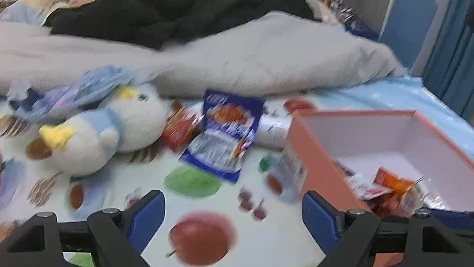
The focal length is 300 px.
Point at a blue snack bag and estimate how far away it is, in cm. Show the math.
Pixel: (231, 118)
Edge pixels: (207, 171), (237, 95)
Size in the image = √((237 - 207)² + (171 - 95)²) = 82 px
Real size ≈ 15.5 cm
Depth = focal length · real size / size in the image = 300 · 15.5 / 82 = 56.7 cm
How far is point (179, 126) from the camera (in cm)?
57.4
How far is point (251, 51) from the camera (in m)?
0.820
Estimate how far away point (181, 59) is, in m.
0.708
